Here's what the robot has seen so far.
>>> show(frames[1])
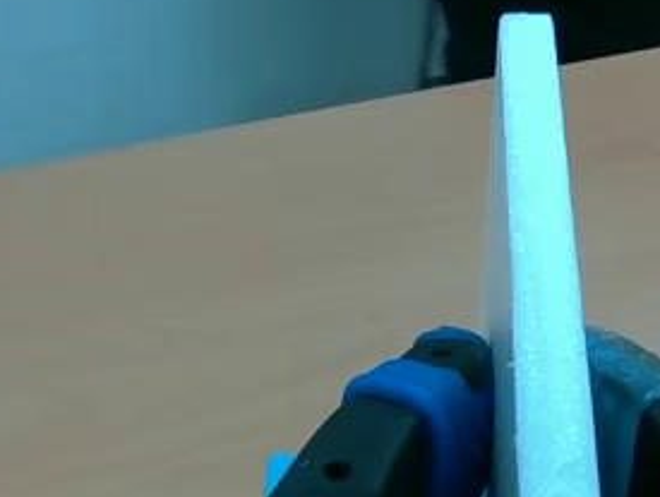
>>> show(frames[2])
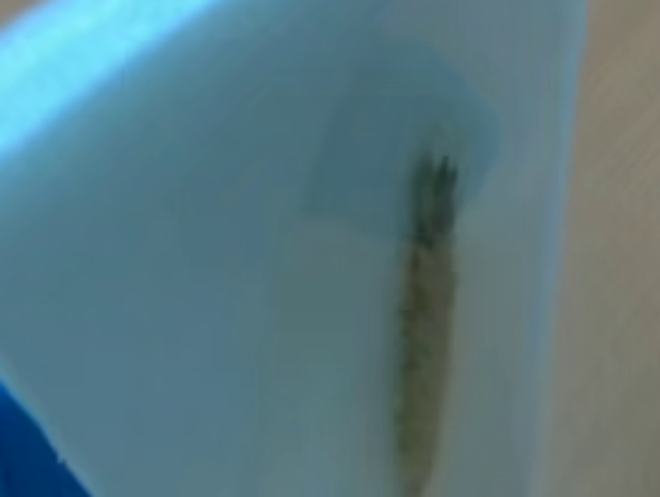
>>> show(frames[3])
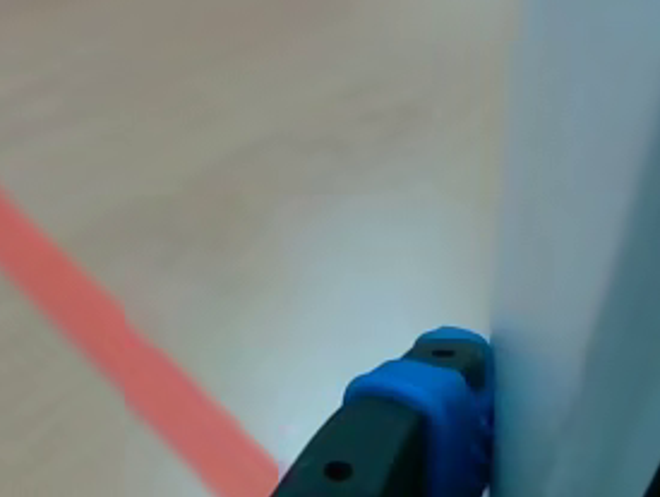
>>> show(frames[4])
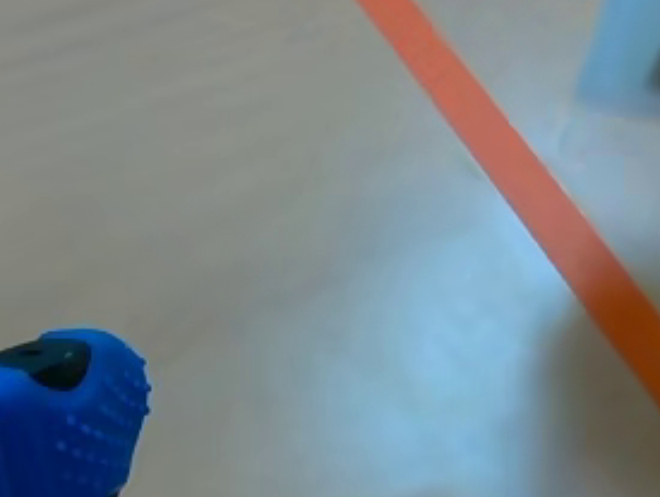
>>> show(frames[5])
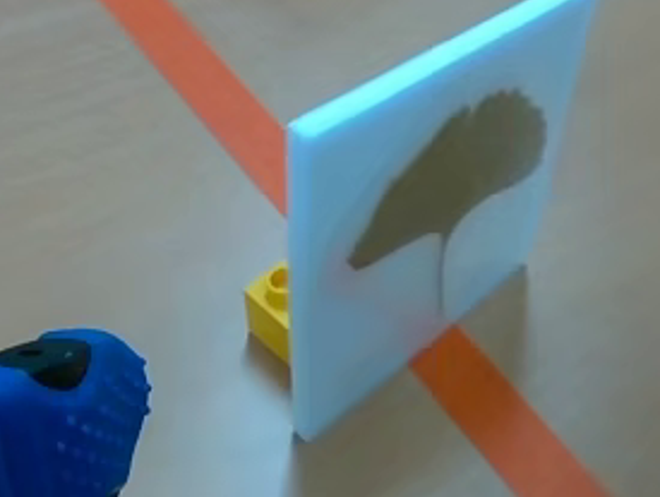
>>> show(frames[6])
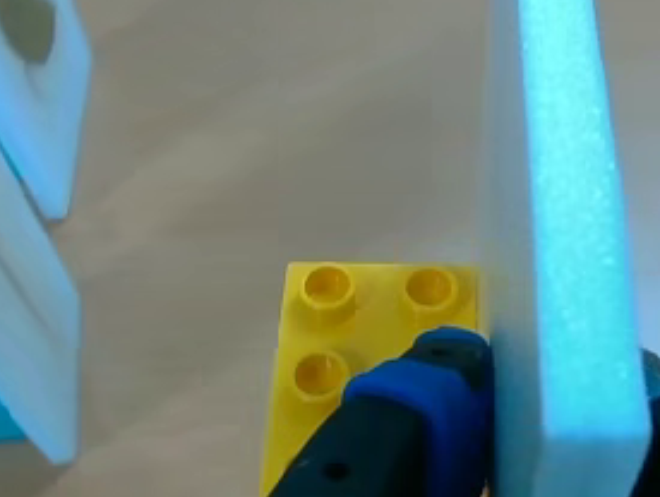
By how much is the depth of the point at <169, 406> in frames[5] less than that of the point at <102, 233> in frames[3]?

0.112 m

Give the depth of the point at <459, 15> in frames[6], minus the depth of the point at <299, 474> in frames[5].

0.058 m

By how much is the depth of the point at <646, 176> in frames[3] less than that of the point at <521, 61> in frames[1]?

0.075 m

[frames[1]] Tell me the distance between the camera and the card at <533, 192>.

roughly 0.106 m

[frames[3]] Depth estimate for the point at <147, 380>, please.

roughly 0.306 m

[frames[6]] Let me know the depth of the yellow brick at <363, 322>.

roughly 0.168 m

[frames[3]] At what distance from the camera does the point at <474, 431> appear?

roughly 0.104 m

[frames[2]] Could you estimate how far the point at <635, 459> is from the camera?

roughly 0.169 m

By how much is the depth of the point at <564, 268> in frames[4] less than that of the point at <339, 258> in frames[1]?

0.130 m

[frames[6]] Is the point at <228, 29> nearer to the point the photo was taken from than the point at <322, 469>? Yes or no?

no

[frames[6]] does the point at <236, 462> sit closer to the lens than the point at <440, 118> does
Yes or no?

yes

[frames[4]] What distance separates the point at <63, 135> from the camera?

roughly 0.342 m

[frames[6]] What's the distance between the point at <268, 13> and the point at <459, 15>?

roughly 0.057 m

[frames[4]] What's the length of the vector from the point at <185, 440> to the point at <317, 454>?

roughly 0.038 m

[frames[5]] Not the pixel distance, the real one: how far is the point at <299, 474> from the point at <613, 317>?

roughly 0.096 m

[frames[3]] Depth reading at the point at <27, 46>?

roughly 0.429 m

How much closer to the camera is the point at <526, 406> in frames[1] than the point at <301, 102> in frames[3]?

0.302 m

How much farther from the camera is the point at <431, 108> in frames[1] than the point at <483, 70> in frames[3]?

0.102 m

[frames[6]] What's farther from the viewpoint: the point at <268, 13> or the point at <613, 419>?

the point at <268, 13>

